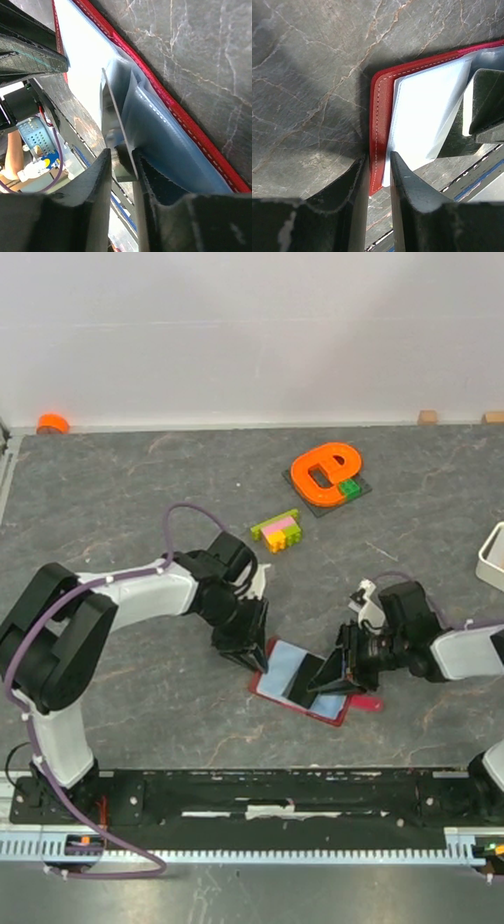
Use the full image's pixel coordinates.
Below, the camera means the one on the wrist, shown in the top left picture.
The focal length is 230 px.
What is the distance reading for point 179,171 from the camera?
0.332 feet

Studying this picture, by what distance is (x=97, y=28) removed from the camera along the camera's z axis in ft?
0.36

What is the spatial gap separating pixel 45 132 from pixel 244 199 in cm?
86.6

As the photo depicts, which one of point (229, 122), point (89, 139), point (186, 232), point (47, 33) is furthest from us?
point (89, 139)

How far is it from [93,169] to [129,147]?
31 mm

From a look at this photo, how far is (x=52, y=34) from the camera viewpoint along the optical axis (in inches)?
6.54

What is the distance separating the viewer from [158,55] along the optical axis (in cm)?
9.1

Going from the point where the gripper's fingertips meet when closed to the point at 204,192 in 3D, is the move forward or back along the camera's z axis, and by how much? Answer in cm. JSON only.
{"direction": "back", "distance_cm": 5.7}

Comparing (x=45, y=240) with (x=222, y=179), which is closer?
(x=45, y=240)

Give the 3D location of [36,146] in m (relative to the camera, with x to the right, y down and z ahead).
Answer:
(-0.335, 0.076, 0.846)

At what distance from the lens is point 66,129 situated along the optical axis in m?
0.39

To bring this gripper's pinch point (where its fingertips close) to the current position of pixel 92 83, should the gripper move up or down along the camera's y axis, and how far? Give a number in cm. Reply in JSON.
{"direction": "up", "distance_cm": 4.5}

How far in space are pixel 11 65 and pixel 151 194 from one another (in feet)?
0.45

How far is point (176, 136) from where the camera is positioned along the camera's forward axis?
0.09 metres

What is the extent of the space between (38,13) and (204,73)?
0.19 metres

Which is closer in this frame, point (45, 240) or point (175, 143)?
point (45, 240)

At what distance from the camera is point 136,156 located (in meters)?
0.12

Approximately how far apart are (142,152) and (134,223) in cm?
21.4

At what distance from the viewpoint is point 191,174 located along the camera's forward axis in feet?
0.31

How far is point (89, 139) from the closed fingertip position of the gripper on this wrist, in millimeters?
141

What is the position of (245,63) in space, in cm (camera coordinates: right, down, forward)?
(3.2, -1.7, 6.1)

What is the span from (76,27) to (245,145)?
0.335 ft

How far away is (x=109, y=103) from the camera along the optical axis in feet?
0.41

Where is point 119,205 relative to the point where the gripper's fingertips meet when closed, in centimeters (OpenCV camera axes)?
(-0.6, 9.6, 17.3)

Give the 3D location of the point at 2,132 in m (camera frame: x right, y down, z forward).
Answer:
(-0.241, 0.014, 0.441)

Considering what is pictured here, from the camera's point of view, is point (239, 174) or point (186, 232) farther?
point (239, 174)

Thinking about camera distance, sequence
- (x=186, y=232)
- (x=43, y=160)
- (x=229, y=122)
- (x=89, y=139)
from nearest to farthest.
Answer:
(x=186, y=232), (x=229, y=122), (x=89, y=139), (x=43, y=160)
